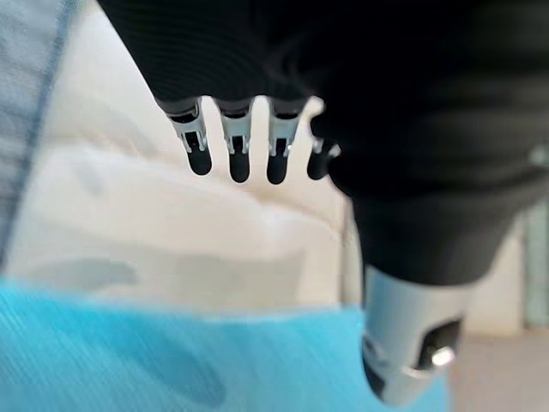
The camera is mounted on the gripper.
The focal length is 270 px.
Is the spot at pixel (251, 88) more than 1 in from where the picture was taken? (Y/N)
Y
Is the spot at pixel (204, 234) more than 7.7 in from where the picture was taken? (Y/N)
Y
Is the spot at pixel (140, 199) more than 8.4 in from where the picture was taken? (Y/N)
Y
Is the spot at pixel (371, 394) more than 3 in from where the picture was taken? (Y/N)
Y
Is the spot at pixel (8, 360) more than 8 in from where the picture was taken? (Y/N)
N
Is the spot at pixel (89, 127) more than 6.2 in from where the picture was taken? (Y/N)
Y
